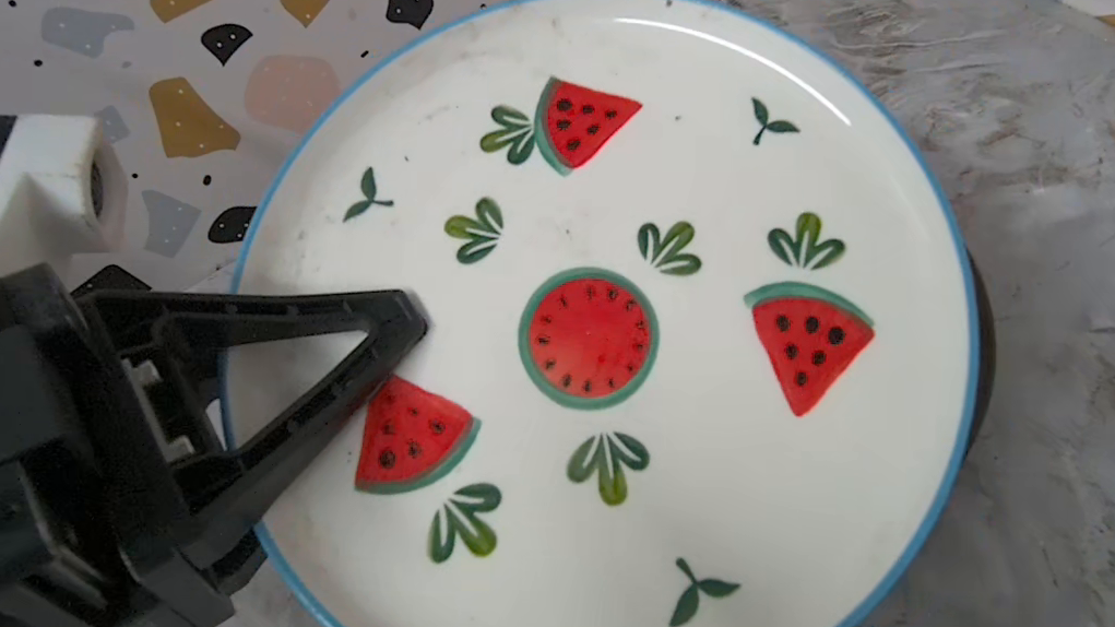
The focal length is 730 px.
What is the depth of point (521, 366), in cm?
21.3
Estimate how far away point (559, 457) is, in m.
0.20
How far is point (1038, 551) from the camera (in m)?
0.27
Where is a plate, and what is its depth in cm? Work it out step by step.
Location: (638, 482)
Opposite edges: (390, 383), (977, 316)
Size in pixels = √((977 − 390)² + (383 − 316)²) = 591 px
Physical size ≈ 16.3 cm
Depth = focal length × physical size ÷ size in pixels = 730 × 16.3 ÷ 591 = 20.1 cm
